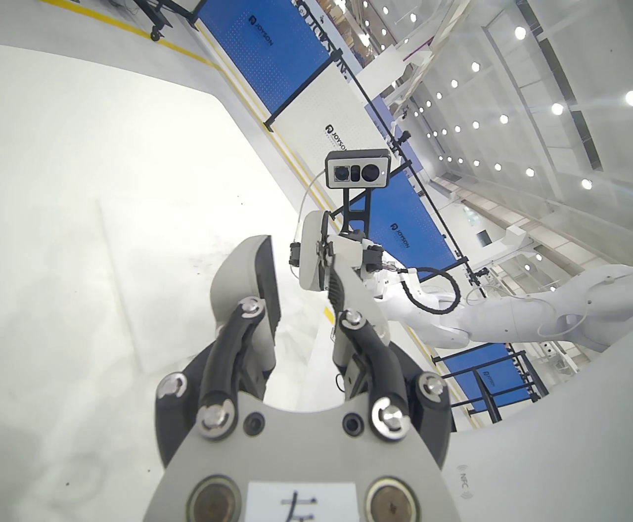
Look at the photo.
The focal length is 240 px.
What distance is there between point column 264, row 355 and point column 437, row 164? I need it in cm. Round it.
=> About 711 cm
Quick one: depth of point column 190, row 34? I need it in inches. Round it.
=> About 99 in
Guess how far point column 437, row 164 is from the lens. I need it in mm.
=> About 5865 mm
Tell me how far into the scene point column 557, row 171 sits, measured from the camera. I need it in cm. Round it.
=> About 400 cm
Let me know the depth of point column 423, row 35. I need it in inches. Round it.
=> About 154 in
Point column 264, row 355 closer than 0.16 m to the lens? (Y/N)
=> Y
